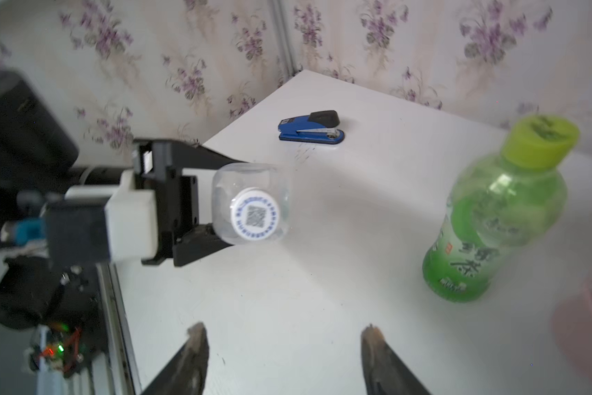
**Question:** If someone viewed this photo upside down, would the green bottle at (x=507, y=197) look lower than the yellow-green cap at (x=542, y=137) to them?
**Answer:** no

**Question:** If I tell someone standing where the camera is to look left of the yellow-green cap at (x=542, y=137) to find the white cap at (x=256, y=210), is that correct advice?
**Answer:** yes

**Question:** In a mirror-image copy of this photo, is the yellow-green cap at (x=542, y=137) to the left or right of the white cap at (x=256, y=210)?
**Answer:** left

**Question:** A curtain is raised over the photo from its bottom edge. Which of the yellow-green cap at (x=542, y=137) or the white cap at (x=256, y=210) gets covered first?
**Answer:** the white cap

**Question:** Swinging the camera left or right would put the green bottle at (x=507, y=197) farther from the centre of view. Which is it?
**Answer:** left

